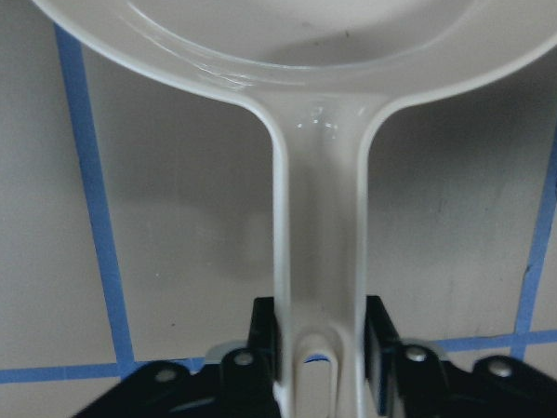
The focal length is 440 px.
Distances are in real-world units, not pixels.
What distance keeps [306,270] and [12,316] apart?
174 millimetres

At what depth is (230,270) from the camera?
0.232 m

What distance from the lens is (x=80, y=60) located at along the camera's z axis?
7.60 inches

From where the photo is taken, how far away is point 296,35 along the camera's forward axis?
191 mm

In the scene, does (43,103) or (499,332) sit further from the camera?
(499,332)

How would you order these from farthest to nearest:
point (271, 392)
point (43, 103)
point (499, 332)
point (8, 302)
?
point (499, 332) > point (8, 302) > point (43, 103) > point (271, 392)

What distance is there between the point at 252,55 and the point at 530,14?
111mm

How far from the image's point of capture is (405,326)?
25.2 centimetres

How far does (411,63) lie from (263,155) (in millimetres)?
79

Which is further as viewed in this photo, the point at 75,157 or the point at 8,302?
the point at 8,302

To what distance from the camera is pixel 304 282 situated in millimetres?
154

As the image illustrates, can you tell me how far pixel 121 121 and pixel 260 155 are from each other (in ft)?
0.217

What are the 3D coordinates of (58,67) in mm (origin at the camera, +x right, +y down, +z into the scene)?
(-97, -62, 193)

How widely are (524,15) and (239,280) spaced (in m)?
0.176

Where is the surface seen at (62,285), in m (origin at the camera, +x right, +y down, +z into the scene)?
(-0.113, 0.040, 0.229)

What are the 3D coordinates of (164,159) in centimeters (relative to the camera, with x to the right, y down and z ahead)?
(-5.5, -2.4, 21.0)

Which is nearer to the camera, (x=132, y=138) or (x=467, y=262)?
(x=132, y=138)

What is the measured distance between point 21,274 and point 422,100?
0.686ft

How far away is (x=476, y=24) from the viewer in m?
0.184

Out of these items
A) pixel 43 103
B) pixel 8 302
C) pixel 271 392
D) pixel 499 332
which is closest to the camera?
pixel 271 392

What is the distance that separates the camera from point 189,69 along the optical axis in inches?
6.53

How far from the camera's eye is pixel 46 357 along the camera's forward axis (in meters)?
0.243

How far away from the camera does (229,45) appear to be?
0.190 metres
